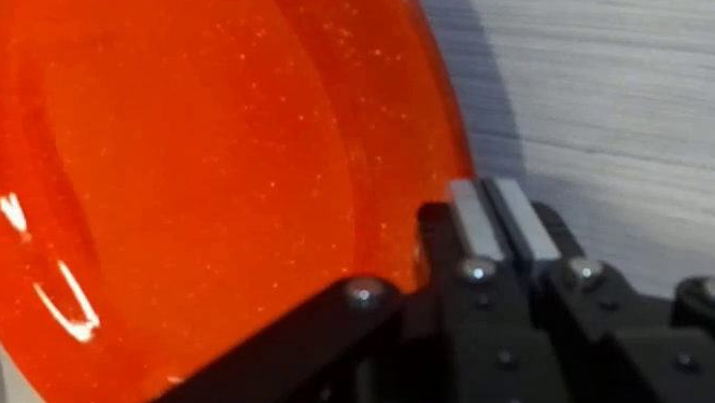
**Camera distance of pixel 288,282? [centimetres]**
About 24.4 centimetres from the camera.

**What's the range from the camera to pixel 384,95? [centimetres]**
Roughly 18.3 centimetres.

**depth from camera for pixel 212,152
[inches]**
Close to 9.6 inches.

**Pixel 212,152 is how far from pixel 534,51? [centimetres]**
Approximately 11.0 centimetres.

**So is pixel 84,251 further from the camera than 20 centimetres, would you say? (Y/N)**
Y

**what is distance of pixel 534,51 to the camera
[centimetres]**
It's about 17.5 centimetres away.

